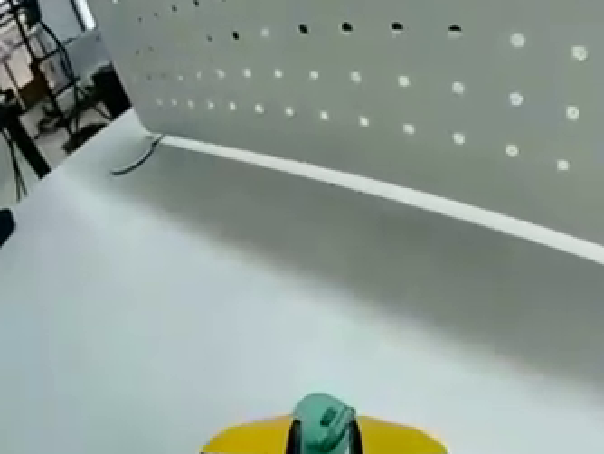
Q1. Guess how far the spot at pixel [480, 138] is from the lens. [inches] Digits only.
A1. 6.1

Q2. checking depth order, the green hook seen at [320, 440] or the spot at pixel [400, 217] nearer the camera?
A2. green hook seen at [320, 440]

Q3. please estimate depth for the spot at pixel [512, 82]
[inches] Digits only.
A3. 5.0

